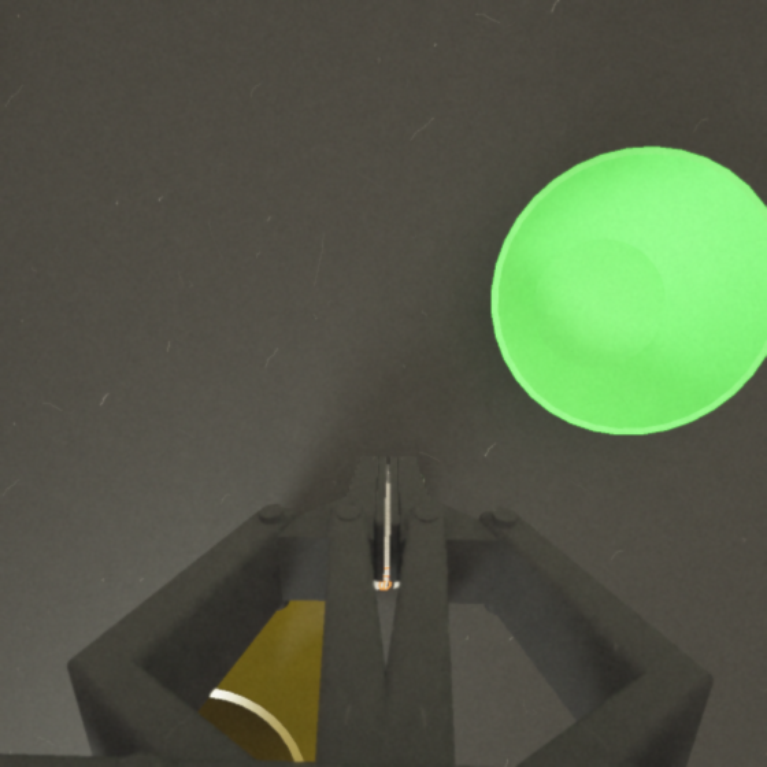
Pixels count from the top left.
Relative to the hand, does the bowl at pixel <634, 291> fall on the left or right?

right

How far away from the fingertips is point <385, 141>, in centimetres? Digits only.

19.7

Which of the two, point <89, 638> or point <300, 173>, is closer to the fingers of the gripper?

point <300, 173>

Camera frame question: should the TCP go up or down to point at the bowl at pixel <634, 291>?

up

